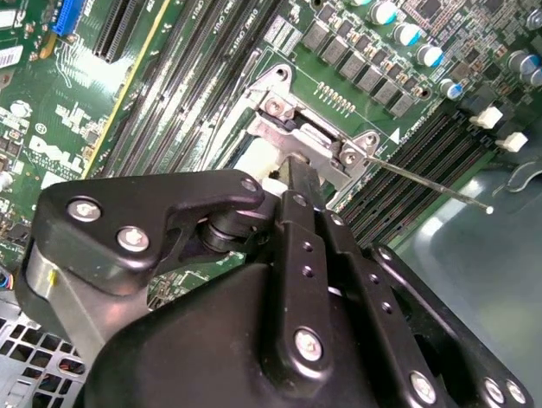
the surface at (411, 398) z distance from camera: 63 millimetres
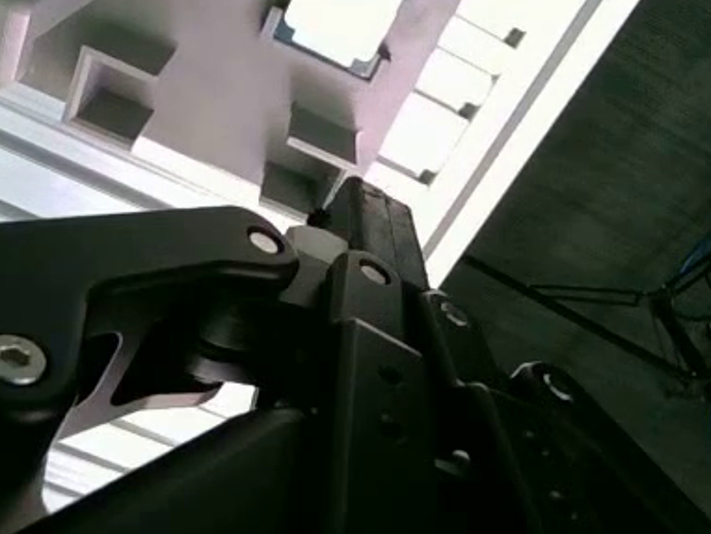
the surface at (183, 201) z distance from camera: 388 millimetres
